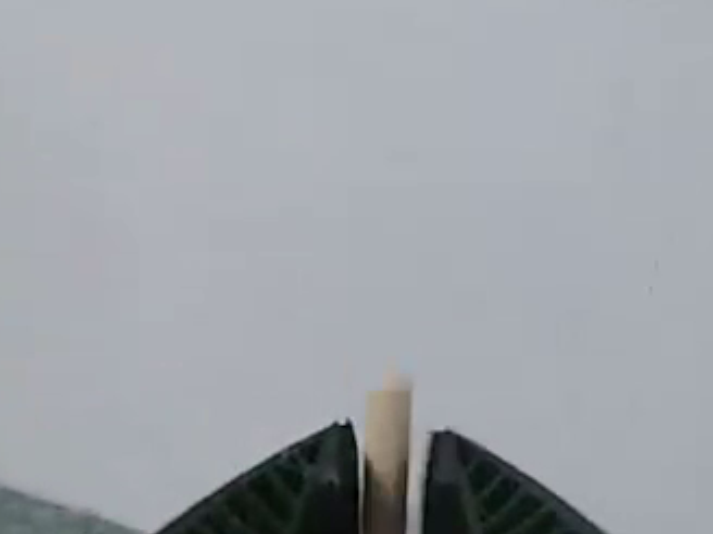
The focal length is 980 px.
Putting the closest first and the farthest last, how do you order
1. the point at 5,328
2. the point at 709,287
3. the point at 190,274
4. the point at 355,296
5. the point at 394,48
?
1. the point at 709,287
2. the point at 394,48
3. the point at 355,296
4. the point at 190,274
5. the point at 5,328

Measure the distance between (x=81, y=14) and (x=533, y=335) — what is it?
0.248 meters

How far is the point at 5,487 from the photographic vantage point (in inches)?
21.87

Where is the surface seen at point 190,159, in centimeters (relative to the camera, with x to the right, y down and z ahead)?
(-7.3, -4.8, 44.2)

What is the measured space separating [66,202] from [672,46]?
305 mm

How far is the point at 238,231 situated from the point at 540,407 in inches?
6.07

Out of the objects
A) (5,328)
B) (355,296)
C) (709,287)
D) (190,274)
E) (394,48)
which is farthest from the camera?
(5,328)

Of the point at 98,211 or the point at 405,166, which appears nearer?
the point at 405,166

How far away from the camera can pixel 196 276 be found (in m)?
0.462

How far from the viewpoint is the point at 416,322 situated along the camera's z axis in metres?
0.405

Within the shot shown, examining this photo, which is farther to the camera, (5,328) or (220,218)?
(5,328)

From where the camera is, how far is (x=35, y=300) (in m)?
0.526

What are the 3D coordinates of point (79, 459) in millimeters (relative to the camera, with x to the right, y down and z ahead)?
(-149, 104, 548)

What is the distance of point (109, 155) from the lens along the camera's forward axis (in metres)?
0.467

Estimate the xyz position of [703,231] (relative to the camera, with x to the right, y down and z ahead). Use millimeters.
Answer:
(119, -12, 329)

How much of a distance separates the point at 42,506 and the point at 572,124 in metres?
0.356

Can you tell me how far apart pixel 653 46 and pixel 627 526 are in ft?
0.619

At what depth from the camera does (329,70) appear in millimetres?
390

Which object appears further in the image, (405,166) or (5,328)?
(5,328)

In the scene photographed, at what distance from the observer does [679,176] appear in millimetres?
327

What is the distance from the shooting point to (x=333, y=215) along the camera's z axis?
0.411 metres

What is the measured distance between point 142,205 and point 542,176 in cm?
20.1

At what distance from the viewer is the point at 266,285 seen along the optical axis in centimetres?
44.1
